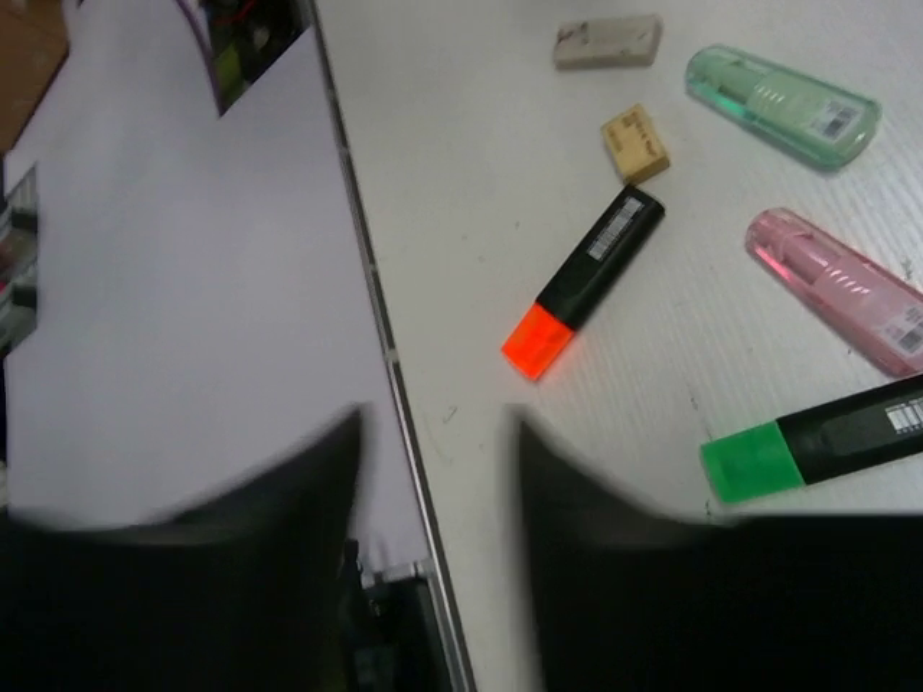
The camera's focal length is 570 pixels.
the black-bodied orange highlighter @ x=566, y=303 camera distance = 27.7 cm.
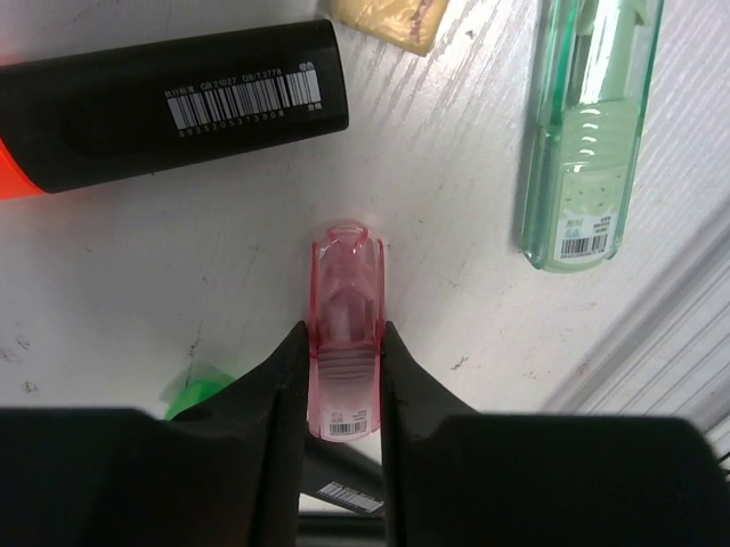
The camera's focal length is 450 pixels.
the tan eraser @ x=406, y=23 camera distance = 9.1 cm.
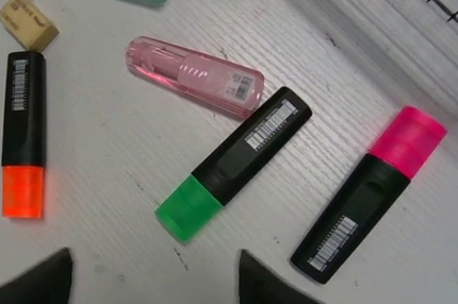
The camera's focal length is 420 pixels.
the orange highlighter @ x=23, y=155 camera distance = 25.8 cm.
